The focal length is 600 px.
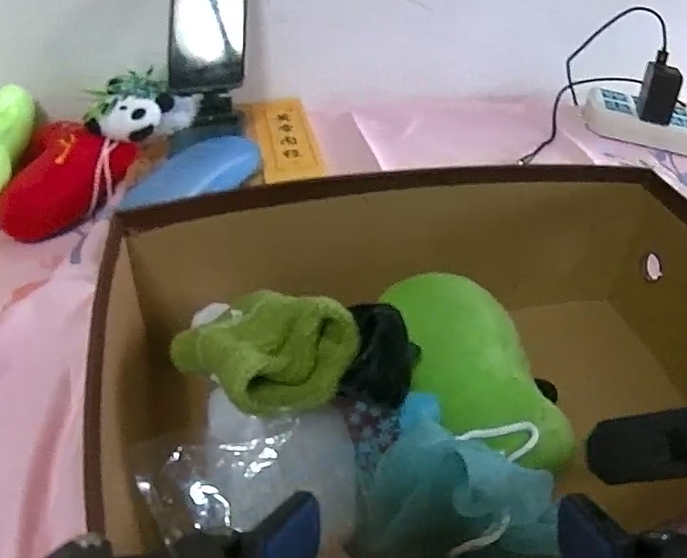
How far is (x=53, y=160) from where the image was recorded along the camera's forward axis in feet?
1.536

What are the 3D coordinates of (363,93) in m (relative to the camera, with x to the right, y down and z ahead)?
(0.017, -0.209, 0.657)

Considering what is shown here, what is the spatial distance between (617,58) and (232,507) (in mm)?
710

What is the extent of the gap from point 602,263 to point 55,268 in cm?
40.0

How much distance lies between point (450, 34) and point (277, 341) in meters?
0.508

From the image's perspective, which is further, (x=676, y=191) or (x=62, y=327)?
(x=62, y=327)

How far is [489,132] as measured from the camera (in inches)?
24.44

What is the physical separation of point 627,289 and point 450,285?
162 millimetres

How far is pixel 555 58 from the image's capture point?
0.667 meters

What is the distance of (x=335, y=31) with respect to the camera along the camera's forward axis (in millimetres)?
605

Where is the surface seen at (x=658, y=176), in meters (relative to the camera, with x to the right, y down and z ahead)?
(0.194, -0.070, 0.337)

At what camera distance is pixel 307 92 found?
0.643m

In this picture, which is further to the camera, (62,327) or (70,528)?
(62,327)

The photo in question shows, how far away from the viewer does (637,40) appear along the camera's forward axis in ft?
2.184

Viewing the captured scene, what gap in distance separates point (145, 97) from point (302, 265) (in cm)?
29.6

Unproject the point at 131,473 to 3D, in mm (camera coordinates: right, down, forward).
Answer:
(-83, 71, 211)

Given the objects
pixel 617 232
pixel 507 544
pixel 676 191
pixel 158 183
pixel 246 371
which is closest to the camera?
pixel 507 544

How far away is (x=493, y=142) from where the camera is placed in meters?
0.600

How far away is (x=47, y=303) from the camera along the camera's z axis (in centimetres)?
39.1

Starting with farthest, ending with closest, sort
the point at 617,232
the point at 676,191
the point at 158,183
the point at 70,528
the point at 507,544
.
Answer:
the point at 158,183, the point at 617,232, the point at 676,191, the point at 70,528, the point at 507,544

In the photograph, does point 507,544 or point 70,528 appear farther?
point 70,528

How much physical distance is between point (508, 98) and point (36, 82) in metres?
0.541

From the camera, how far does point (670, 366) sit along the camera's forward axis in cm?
34.1
